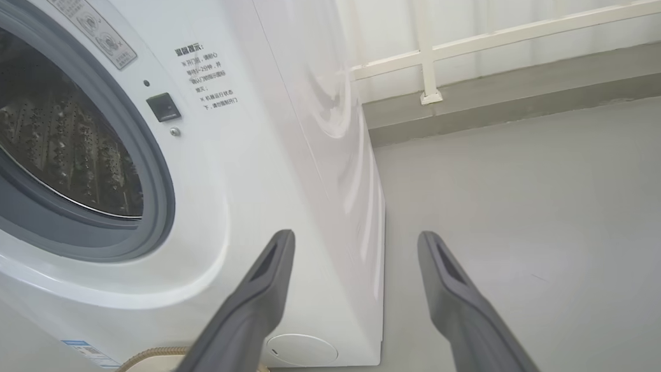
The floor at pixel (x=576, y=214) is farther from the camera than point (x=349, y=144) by 13.4 centimeters.
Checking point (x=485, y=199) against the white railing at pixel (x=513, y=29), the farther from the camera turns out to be the white railing at pixel (x=513, y=29).
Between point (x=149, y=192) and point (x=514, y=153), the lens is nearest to point (x=149, y=192).
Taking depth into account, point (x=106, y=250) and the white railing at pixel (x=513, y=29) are 107.6 centimeters apart.
